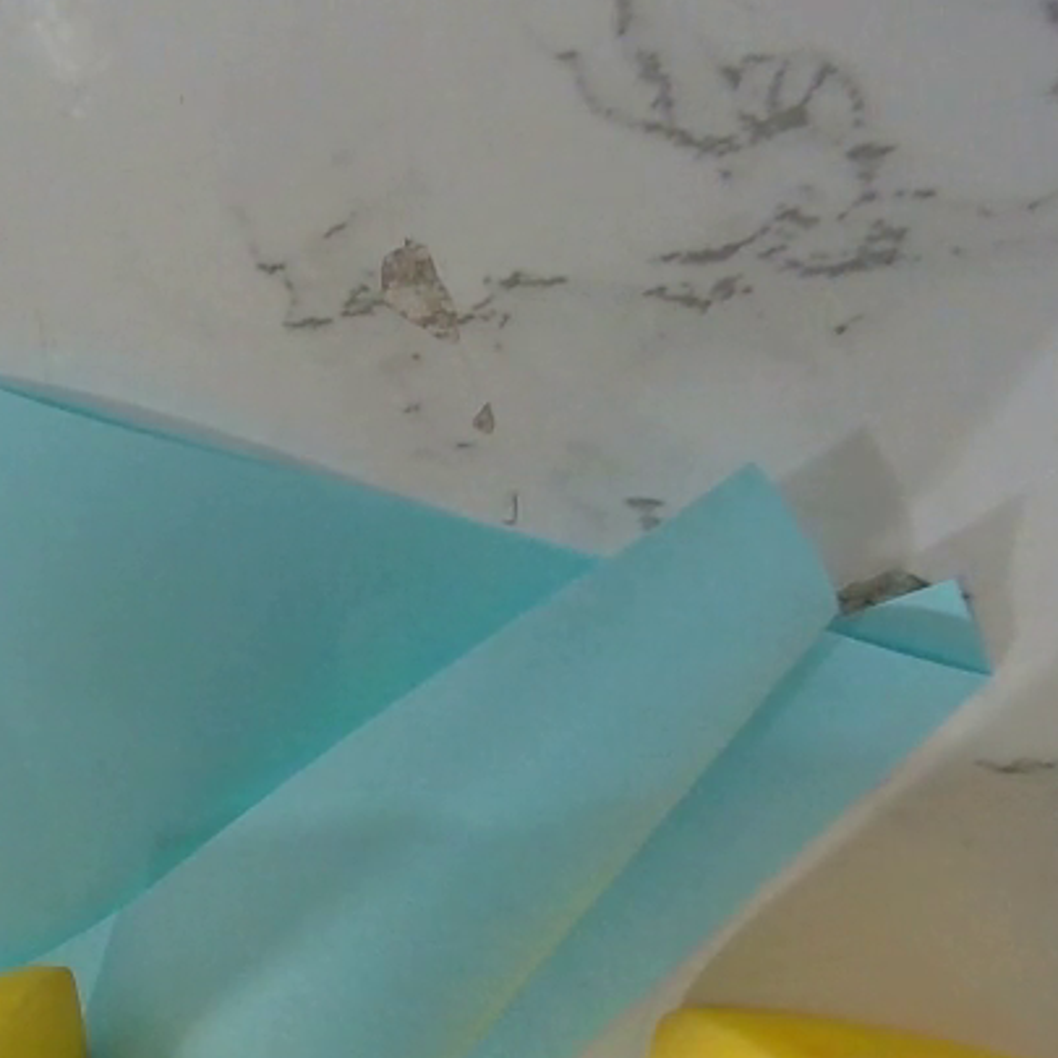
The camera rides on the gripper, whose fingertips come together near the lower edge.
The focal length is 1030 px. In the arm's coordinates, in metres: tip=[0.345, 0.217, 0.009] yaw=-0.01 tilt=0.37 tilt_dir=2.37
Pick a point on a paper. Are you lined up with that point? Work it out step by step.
Paper: at (364, 785)
Going straight down, the gripper lands at: (390, 1027)
Error right in the picture ≈ 0.000 m
Error up in the picture ≈ 0.026 m
Picture right, in the arm's axes = (cos(yaw), sin(yaw)) = (cos(-0.01), sin(-0.01)) = (1.000, -0.010)
Picture up, in the arm's axes = (-sin(yaw), cos(yaw)) = (0.010, 1.000)
Move = error right × picture right + error up × picture up = 0.000 × (1.000, -0.010) + 0.026 × (0.010, 1.000) = (0.000, 0.026) m
Goal = tip + move = (0.345, 0.217) + (0.000, 0.026) = (0.345, 0.243) m
Distance to move = √(0.000² + 0.026²) = 0.026 m
Lined up (within 0.02 m)? 0.026 ≥ 0.02, so no
